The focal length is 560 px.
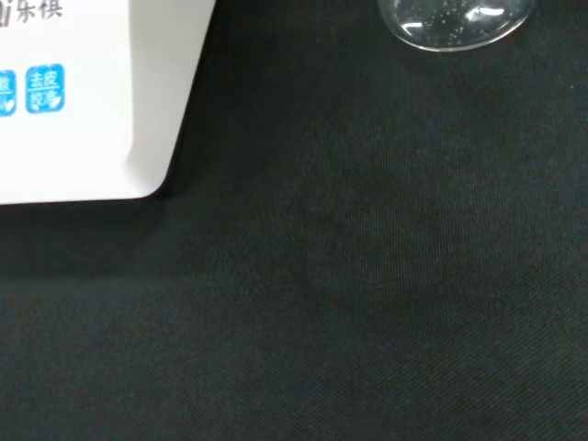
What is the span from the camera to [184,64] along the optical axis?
172 millimetres

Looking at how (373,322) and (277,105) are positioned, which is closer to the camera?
(373,322)

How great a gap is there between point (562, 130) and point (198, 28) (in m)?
0.113

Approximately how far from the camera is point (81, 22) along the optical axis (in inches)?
5.92

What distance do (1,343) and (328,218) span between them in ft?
0.321

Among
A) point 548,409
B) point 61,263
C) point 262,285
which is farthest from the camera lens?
point 61,263

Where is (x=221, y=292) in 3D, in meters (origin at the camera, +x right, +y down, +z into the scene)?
(-0.020, 0.019, 0.149)

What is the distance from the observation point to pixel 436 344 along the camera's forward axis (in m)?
0.128

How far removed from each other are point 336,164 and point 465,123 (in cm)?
3.7

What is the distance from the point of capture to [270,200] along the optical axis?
16.0 cm

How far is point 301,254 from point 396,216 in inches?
1.06

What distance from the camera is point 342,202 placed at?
154mm

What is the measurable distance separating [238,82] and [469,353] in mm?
113

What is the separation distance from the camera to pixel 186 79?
0.567 ft

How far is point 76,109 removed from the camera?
14.9cm

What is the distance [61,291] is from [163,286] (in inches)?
1.25

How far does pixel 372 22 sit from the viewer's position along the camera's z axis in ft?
0.607

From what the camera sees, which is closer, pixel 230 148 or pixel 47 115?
pixel 47 115

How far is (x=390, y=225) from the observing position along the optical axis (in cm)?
14.6

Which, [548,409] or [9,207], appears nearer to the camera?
[548,409]

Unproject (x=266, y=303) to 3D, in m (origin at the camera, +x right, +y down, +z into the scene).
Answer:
(-0.008, 0.021, 0.144)

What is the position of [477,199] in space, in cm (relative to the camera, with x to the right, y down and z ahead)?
(4.6, -0.6, 14.4)

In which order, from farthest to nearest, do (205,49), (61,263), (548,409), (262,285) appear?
(205,49) → (61,263) → (262,285) → (548,409)
